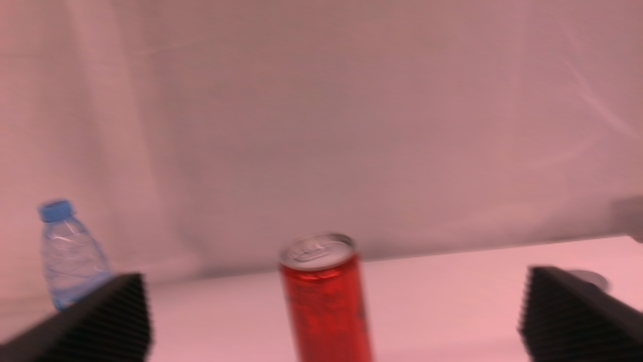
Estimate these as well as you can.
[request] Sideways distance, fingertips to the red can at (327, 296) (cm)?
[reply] Left 0.2 cm
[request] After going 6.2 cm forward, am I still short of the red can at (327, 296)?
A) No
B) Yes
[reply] B
